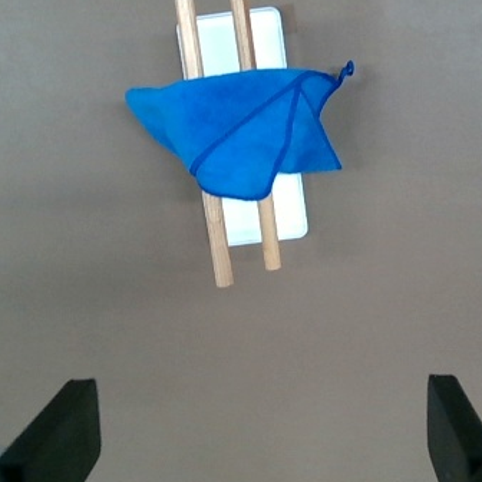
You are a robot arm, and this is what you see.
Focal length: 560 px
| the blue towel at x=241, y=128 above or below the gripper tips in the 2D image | above |
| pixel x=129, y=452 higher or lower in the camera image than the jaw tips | lower |
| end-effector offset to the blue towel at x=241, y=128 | left: 1.5 in; up: 3.0 in; forward: 11.4 in |
